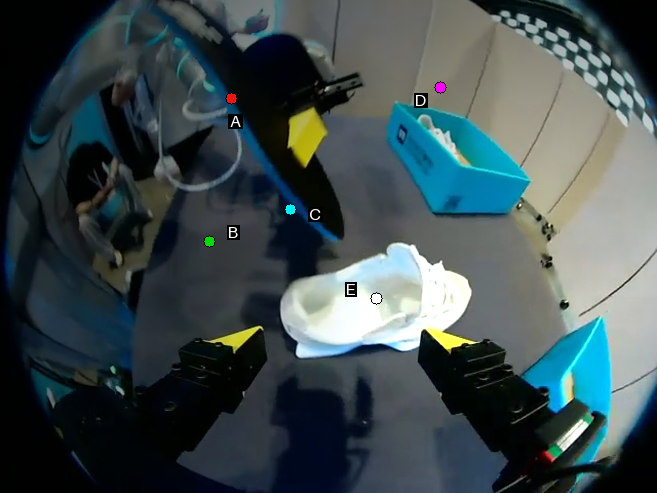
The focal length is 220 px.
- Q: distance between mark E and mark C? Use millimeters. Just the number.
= 258
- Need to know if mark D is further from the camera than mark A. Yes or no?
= Yes
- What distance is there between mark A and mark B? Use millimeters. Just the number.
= 369
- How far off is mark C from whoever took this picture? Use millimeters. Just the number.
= 428
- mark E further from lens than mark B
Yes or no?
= No
